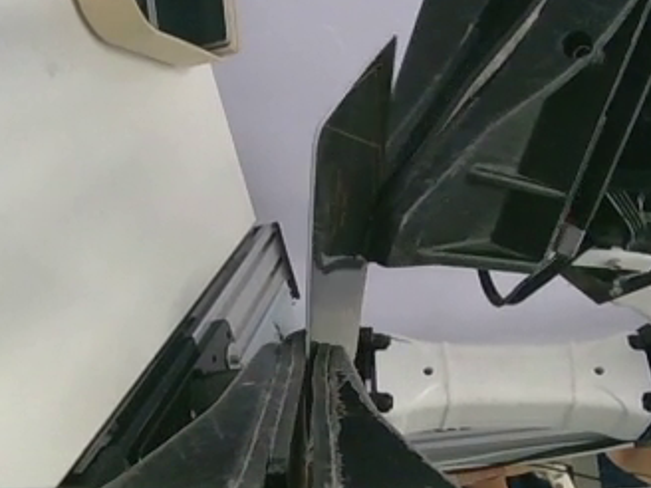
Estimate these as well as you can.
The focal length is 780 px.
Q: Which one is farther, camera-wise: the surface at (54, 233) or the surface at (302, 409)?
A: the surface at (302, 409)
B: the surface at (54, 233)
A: B
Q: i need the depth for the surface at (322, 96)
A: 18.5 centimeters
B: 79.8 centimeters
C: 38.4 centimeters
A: B
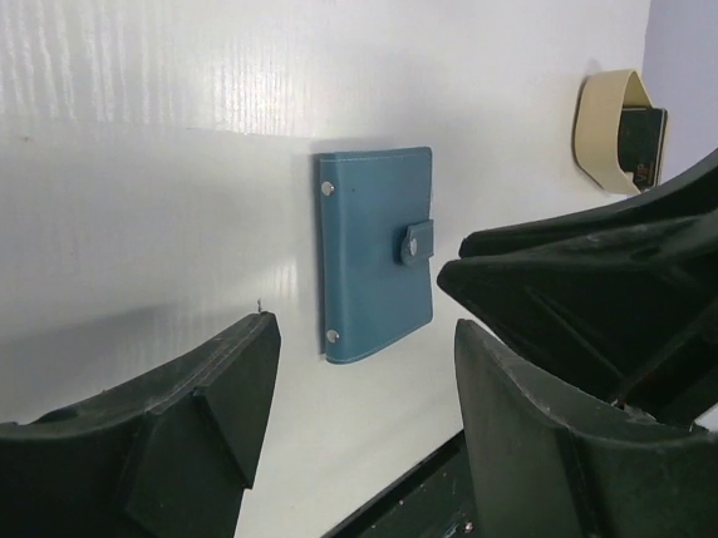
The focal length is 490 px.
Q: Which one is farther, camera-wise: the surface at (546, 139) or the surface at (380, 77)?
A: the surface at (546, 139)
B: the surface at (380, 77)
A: A
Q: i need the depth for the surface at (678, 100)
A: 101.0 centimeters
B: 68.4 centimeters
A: B
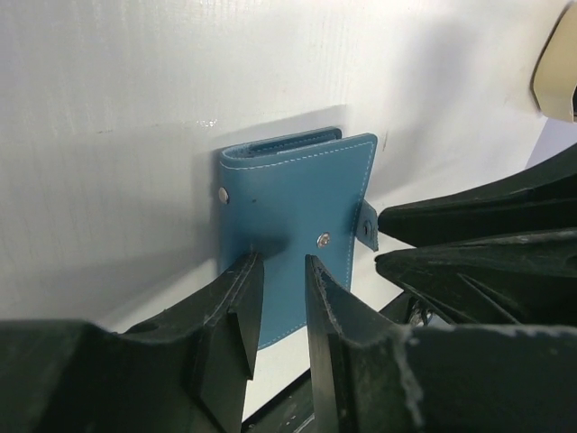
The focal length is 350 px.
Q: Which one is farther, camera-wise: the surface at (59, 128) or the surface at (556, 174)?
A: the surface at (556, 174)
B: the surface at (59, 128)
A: A
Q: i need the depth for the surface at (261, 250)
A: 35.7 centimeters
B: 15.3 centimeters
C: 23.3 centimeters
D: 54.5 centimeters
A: B
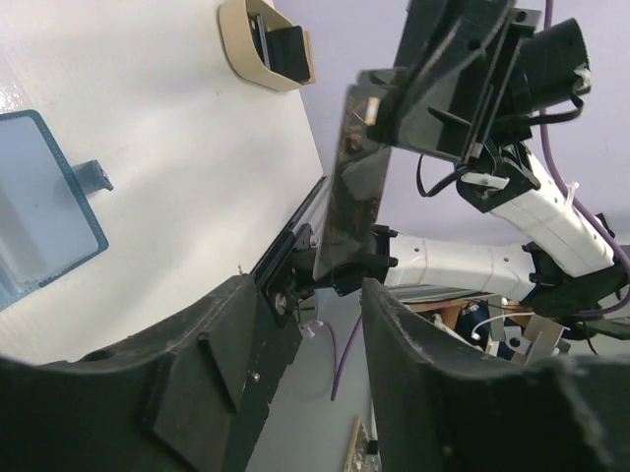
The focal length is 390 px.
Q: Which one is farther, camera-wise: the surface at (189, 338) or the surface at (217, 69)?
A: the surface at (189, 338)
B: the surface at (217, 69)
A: B
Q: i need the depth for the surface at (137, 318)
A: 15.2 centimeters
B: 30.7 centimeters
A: B
